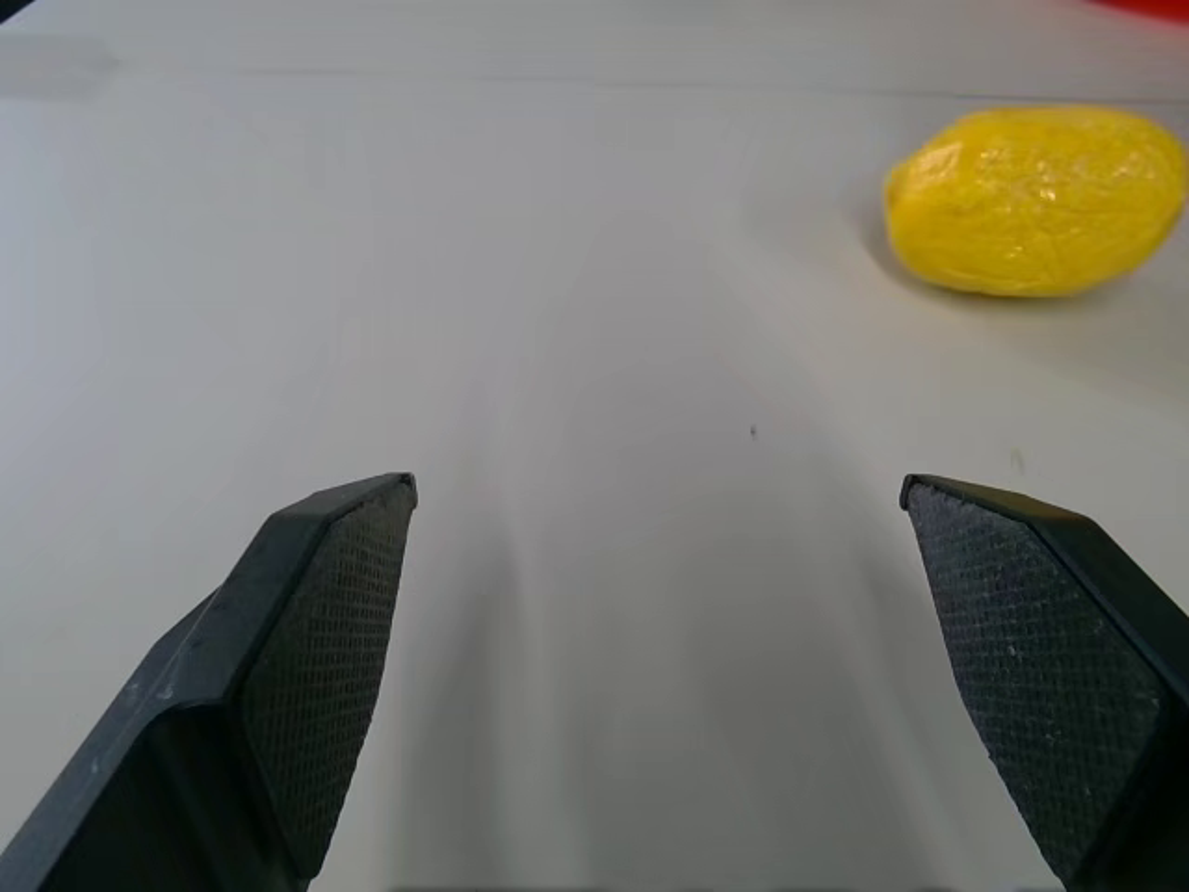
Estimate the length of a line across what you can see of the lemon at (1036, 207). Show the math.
Actual size ≈ 4.9 cm
Endpoints: (1032, 108), (1040, 296)
Size in the image = √((1040 - 1032)² + (296 - 108)²) = 188 px
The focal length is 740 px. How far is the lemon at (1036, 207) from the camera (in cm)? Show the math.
Depth = focal length × actual size / size in the image = 740 × 4.9 / 188 = 19.3 cm
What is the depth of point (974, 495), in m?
0.087
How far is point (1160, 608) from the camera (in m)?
0.064
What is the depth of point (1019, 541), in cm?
7.5
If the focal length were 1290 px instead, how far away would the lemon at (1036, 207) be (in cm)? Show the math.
Depth = focal length × actual size / size in the image = 1290 × 4.9 / 188 = 33.6 cm
